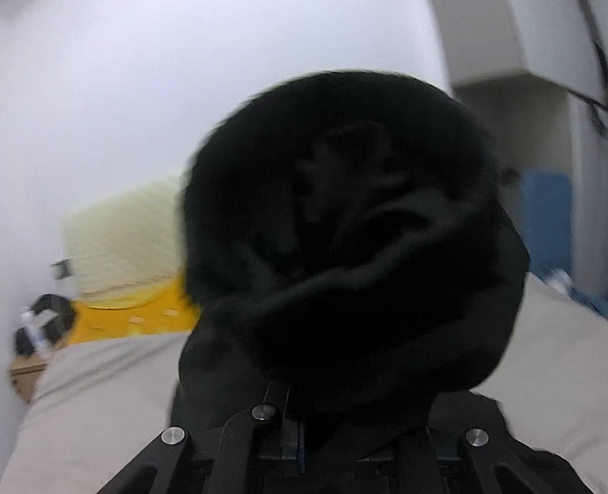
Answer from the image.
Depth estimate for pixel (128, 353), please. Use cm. 73.1 centimeters
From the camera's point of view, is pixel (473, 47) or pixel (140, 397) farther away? pixel (473, 47)
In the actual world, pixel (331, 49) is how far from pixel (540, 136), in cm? 98.1 centimeters
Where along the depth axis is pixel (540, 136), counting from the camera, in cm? 92.9 centimeters
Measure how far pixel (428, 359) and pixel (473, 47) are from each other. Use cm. 125.5 centimeters
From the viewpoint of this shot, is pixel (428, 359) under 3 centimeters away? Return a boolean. false
